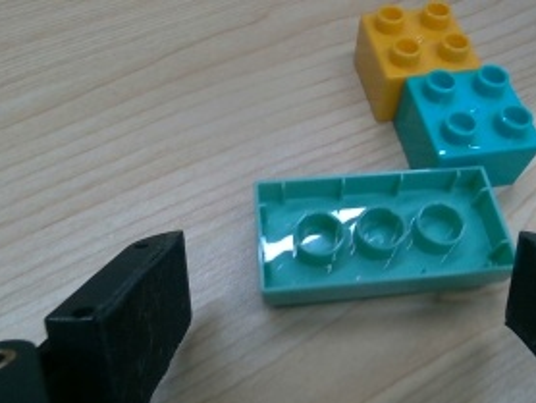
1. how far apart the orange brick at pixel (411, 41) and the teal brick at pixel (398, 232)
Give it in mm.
Roughly 63 millimetres.
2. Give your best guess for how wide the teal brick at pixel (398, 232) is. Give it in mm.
Somewhere near 32 millimetres.
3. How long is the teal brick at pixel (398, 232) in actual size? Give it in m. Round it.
I'd put the teal brick at pixel (398, 232) at 0.06 metres.
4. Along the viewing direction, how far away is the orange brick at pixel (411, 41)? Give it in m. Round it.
The orange brick at pixel (411, 41) sits about 0.13 metres away.
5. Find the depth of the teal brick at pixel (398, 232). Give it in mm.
111 millimetres or so.
